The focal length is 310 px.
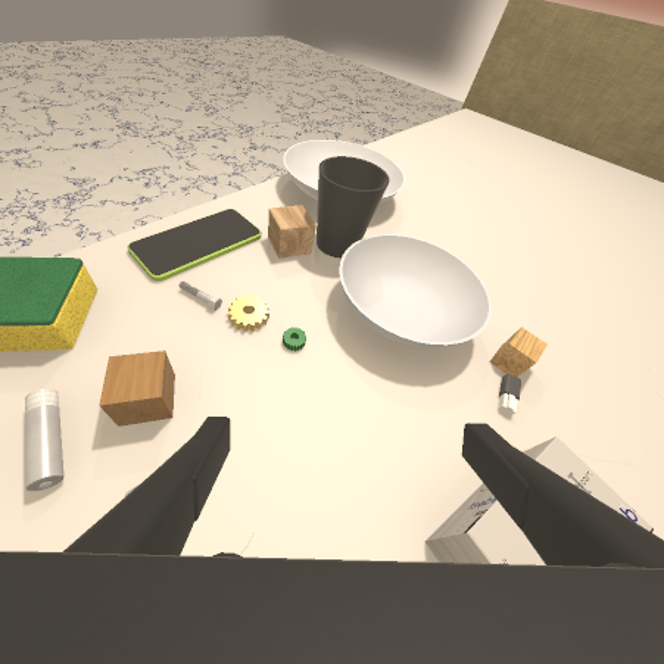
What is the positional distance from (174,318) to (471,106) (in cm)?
105.5

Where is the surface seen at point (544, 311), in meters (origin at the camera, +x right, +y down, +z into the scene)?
(0.257, -0.027, 0.396)

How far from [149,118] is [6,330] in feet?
8.838

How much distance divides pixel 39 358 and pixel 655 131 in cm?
119.3

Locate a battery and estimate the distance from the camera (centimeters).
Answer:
(43, 440), 19.5 centimeters

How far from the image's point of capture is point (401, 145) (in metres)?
0.651

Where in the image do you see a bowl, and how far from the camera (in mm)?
[414,290], 369 mm

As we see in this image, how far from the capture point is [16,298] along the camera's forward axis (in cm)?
22.4

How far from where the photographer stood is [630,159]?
0.778 m

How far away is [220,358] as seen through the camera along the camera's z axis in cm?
27.4

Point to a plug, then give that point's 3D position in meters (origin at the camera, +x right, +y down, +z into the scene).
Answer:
(510, 393), at (0.160, 0.054, 0.297)

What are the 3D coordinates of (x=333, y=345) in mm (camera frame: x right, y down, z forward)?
(0, 12, 306)

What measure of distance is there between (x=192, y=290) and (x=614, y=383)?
44.4 cm

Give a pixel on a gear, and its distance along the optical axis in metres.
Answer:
(245, 308), 0.303 metres

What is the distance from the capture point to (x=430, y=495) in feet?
0.796

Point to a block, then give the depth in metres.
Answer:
(139, 387), 0.207 metres

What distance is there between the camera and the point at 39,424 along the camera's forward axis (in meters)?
0.199

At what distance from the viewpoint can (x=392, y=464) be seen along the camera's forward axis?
0.820 feet

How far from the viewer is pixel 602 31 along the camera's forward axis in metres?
0.684

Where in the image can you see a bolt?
[200, 296]
